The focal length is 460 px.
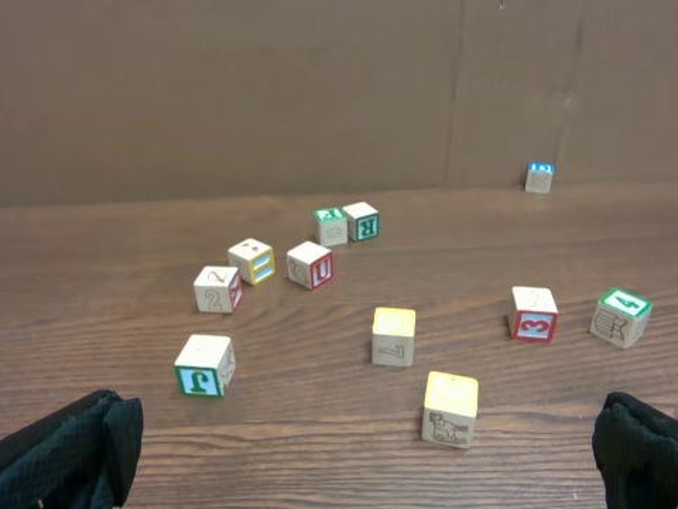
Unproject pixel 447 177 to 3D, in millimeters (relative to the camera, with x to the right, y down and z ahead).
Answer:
(148, -105, 624)

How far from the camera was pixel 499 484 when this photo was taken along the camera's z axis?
0.833 feet

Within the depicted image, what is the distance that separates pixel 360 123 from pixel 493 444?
1.410ft

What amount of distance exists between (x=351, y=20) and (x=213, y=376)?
1.412 feet

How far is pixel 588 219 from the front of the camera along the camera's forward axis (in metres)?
0.530

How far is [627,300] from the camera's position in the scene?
344mm

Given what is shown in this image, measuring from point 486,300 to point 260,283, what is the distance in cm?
20.8

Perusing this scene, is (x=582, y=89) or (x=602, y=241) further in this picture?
(x=582, y=89)

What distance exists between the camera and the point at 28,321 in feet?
1.315

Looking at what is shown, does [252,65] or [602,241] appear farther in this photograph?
[252,65]

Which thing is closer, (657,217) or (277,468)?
(277,468)

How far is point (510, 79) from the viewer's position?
560 millimetres

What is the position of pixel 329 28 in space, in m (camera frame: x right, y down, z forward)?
(-0.010, -0.264, 0.538)

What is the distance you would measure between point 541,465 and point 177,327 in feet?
0.948

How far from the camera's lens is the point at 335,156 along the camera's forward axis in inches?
24.18

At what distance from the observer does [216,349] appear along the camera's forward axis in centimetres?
31.6

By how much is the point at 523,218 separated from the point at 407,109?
7.78 inches

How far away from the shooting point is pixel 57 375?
34.3 centimetres

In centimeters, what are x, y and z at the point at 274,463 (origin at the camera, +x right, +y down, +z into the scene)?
(-3.8, 12.4, 27.3)

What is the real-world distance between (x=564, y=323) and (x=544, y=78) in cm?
34.0

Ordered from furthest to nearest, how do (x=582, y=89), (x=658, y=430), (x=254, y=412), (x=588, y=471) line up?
(x=582, y=89), (x=254, y=412), (x=588, y=471), (x=658, y=430)

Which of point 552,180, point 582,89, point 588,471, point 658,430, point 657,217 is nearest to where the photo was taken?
point 658,430

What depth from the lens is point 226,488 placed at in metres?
0.260
